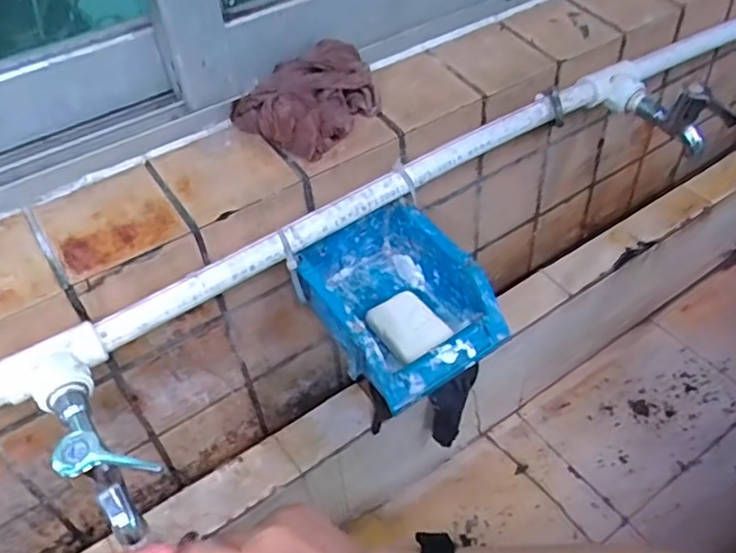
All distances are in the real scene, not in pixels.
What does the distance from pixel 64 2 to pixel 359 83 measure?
25.9 cm

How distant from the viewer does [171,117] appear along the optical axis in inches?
22.58

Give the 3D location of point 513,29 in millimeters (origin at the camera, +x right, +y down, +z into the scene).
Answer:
(159, -270, 689)

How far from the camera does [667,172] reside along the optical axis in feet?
3.109

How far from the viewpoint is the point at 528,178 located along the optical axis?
74.0 cm

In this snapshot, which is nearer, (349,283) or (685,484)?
(349,283)

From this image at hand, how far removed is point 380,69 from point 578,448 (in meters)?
0.566

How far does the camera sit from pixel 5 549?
57.7 centimetres

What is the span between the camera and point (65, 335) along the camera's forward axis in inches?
18.57

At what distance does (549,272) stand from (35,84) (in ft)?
1.985

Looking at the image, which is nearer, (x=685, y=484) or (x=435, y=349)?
(x=435, y=349)

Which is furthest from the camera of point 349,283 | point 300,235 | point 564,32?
point 564,32

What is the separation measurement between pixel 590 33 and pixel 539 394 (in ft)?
1.595

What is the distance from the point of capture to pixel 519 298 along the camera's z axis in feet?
2.665

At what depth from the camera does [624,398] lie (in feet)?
2.992

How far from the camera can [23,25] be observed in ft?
1.721

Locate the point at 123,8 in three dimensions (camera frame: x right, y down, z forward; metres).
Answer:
(-0.211, -0.231, 0.541)

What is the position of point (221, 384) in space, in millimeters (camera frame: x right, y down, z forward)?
(-146, 108, 626)

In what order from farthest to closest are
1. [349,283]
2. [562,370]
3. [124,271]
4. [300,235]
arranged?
[562,370] > [349,283] > [300,235] > [124,271]

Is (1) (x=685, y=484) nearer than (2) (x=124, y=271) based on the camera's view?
No

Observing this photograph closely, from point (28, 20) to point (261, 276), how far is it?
288 millimetres

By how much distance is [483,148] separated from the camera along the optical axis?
62.3 cm

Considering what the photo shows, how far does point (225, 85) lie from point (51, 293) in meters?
0.237
